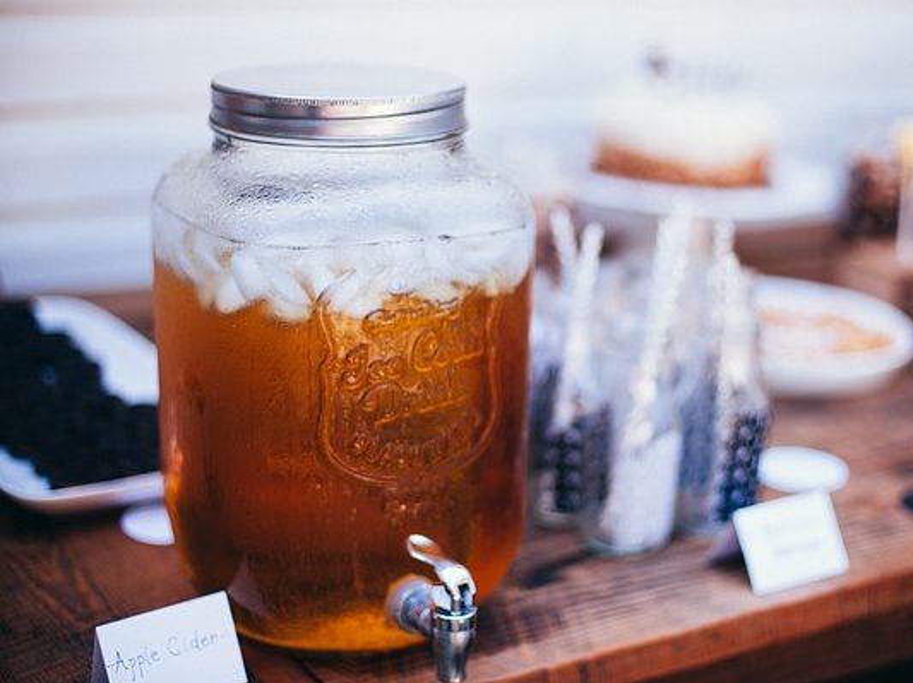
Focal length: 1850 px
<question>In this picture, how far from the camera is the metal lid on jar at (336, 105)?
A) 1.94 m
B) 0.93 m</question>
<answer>B)</answer>
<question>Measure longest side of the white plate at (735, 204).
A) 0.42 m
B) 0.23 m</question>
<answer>B)</answer>
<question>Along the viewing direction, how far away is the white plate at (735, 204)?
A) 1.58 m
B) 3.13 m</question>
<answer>A)</answer>
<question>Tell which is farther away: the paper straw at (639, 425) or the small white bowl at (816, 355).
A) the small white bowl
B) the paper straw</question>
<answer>A)</answer>
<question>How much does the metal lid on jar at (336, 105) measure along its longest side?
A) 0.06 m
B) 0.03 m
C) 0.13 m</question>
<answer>C)</answer>
